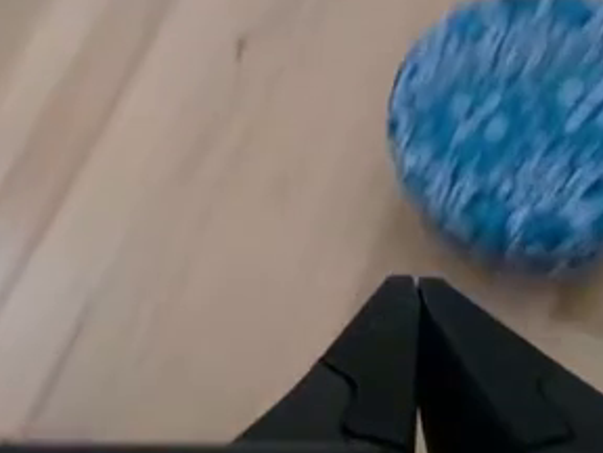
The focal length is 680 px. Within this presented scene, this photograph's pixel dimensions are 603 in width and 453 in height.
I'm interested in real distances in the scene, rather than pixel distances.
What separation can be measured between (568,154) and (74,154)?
0.15 metres

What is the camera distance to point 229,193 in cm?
19.5

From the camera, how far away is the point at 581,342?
0.16 metres

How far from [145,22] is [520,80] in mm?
135

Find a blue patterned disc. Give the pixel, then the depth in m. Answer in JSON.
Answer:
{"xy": [541, 128], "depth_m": 0.132}

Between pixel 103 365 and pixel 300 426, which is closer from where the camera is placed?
pixel 300 426

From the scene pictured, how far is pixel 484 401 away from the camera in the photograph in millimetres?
67

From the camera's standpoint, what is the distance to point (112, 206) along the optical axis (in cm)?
20.5

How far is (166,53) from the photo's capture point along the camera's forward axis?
0.22m

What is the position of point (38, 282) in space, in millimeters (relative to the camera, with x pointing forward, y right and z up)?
(204, -75, -16)

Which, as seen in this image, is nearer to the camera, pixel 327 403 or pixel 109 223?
pixel 327 403

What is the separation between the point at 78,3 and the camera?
0.23 m

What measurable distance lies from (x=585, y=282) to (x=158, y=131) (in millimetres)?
129

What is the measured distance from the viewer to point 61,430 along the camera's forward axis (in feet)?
0.61

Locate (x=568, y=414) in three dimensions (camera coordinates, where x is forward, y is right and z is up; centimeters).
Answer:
(6.3, 2.5, -1.8)

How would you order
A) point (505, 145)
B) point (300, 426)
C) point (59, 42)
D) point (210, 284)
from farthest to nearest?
1. point (59, 42)
2. point (210, 284)
3. point (505, 145)
4. point (300, 426)

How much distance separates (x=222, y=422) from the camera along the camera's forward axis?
17.5 cm
